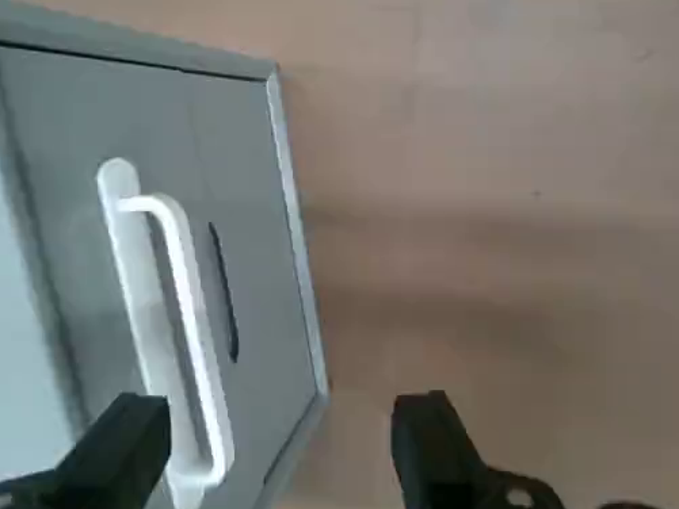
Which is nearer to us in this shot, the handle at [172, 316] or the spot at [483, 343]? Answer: the handle at [172, 316]
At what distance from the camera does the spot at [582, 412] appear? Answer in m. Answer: 0.498 meters
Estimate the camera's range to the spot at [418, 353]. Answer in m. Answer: 0.523 meters
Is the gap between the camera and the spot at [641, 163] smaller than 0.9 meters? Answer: yes
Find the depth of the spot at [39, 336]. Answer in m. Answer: 0.216 meters
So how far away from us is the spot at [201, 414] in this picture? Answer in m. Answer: 0.303 meters
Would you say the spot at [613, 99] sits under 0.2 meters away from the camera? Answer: no
